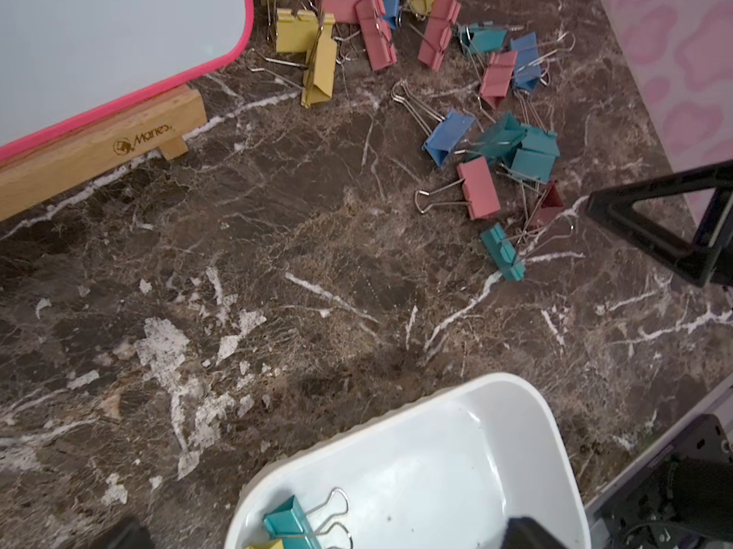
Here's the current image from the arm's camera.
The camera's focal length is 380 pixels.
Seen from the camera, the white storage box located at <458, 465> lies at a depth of 317 mm.
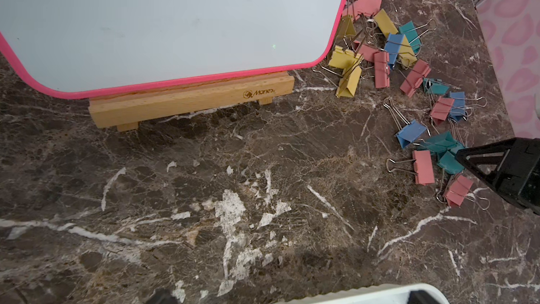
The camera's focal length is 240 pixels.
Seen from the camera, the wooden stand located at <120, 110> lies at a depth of 202 mm.
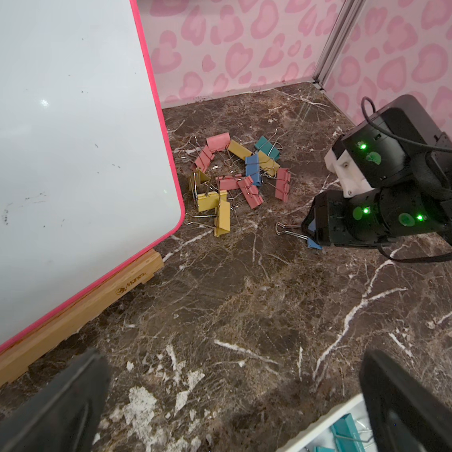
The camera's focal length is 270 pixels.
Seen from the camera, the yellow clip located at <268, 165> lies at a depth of 509 mm.
